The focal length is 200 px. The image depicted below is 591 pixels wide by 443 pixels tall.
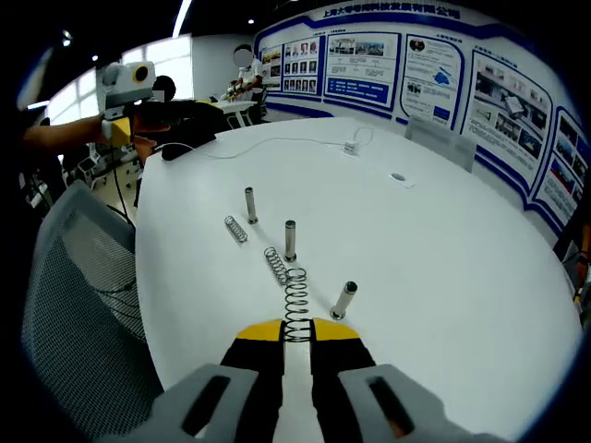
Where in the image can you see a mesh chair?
(75, 315)

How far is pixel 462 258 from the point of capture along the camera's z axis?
0.250 metres

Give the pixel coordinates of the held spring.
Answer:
[295, 297]

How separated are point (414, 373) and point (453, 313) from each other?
105mm

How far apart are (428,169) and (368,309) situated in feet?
1.938

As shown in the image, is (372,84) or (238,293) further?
(372,84)

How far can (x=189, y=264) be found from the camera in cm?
23.1

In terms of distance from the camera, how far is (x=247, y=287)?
0.700 feet

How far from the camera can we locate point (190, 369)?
5.19 inches

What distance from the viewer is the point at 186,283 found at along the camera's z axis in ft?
0.682

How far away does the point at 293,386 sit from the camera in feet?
0.439

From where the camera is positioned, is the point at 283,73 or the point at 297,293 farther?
the point at 283,73

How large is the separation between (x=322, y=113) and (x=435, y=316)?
10.470 ft

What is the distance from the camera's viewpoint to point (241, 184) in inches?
15.33

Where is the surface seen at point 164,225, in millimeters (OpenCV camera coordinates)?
(-237, -5, 286)

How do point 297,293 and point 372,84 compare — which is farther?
point 372,84

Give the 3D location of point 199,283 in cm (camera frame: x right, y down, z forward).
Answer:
(-12.3, 6.8, 21.1)

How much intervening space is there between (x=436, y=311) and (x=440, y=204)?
0.304 meters

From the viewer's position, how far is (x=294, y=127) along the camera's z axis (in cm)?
78.3
